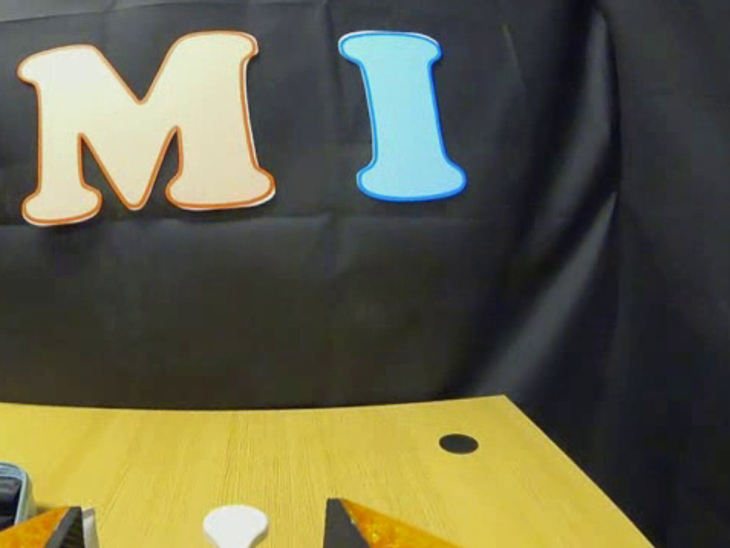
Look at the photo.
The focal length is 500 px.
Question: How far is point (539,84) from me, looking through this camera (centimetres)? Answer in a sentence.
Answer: The z-distance from the camera to point (539,84) is 77 centimetres.

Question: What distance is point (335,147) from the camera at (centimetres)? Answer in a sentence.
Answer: From the lens, point (335,147) is about 70 centimetres away.

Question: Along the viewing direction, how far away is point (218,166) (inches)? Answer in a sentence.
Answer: Along the camera's viewing axis, point (218,166) is 26 inches out.

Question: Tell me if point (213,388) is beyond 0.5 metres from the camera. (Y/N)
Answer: Y.

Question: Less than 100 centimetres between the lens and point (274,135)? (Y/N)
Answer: Y.

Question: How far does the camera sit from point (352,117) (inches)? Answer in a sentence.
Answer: Seen from the camera, point (352,117) lies at a depth of 28 inches.

